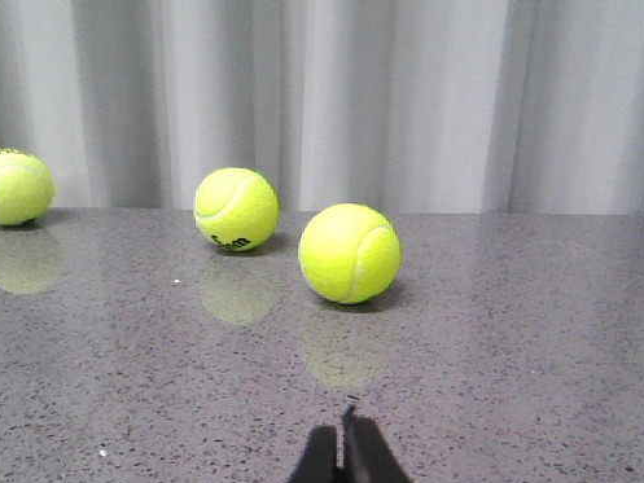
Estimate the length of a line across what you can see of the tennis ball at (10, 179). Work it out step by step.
True span ≈ 6.4 cm
Edges: (10, 149), (10, 224)
Apparent span = 224 - 149 = 75 px
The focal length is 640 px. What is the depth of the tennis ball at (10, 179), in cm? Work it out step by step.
Depth = focal length * true span / apparent span = 640 * 6.4 / 75 = 54.6 cm
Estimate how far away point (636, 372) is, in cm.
36.0
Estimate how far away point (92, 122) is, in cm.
61.9
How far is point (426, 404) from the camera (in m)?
0.320
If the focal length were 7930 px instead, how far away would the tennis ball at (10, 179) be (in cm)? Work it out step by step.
Depth = focal length * true span / apparent span = 7930 * 6.4 / 75 = 676.7 cm
